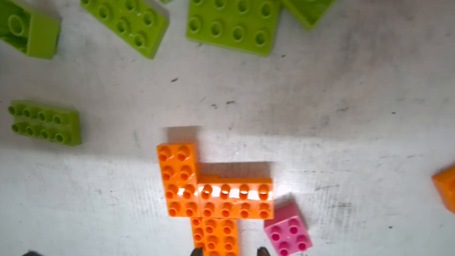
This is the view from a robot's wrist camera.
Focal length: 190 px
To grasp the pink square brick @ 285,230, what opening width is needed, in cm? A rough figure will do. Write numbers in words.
Three centimetres
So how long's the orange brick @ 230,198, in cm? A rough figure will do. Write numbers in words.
Six centimetres
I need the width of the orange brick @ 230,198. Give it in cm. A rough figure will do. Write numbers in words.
Three centimetres
